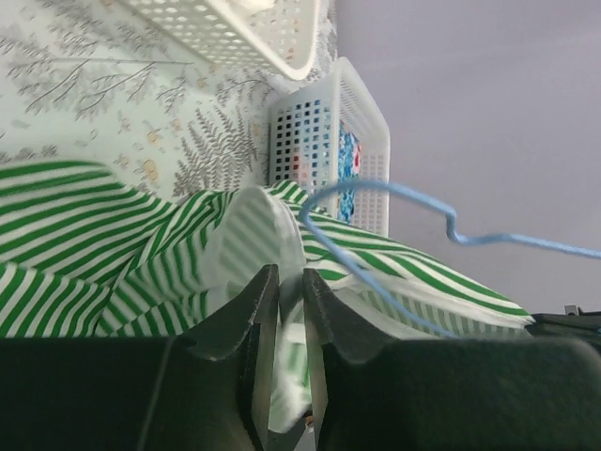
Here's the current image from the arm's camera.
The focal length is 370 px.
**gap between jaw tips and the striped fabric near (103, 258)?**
I'd put it at 16.9 centimetres.

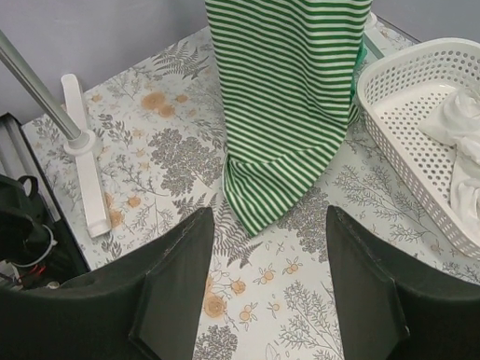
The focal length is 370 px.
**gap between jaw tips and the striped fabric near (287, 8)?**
I'd put it at 34.1 centimetres.

